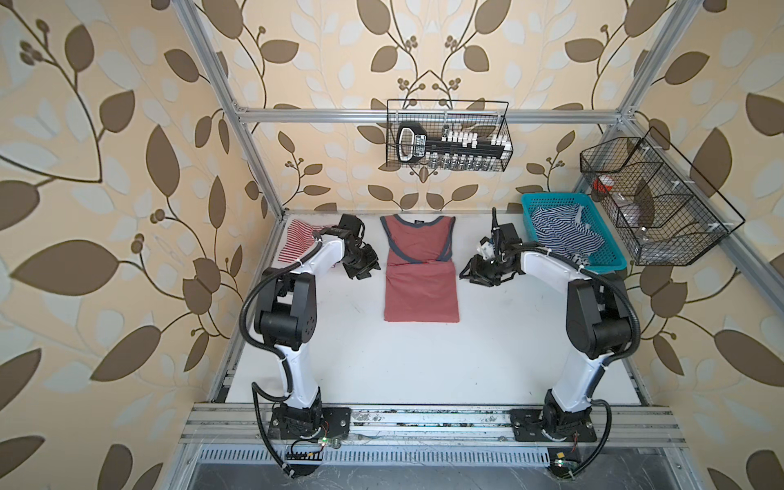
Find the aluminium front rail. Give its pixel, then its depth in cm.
(236, 424), 77.0 cm
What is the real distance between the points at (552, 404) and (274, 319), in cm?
61.7
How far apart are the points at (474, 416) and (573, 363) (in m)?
0.321
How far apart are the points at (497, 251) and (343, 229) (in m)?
0.415
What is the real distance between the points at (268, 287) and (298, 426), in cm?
38.1
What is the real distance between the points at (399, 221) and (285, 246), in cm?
43.5
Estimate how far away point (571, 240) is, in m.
1.098
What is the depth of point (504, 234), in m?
0.800
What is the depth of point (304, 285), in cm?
51.9
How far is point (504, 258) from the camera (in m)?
0.739
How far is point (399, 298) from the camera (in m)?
0.958
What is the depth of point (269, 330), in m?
0.528
